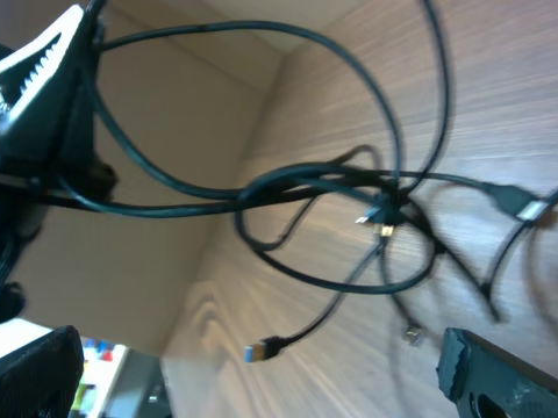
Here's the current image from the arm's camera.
- the spot at pixel <324, 127> distance from lens: 0.58 meters
- the spot at pixel <147, 110> z-depth: 0.81 meters
- est. distance the spot at pixel <370, 374> to the spot at pixel <324, 127>: 0.37 meters
- sensor-to-spot at pixel <370, 374> distance: 0.33 meters
- farther of the spot at pixel <91, 143> and the spot at pixel <221, 266>: the spot at pixel <221, 266>
- the spot at pixel <91, 143> ↔ the spot at pixel <156, 42> distance: 0.69 meters
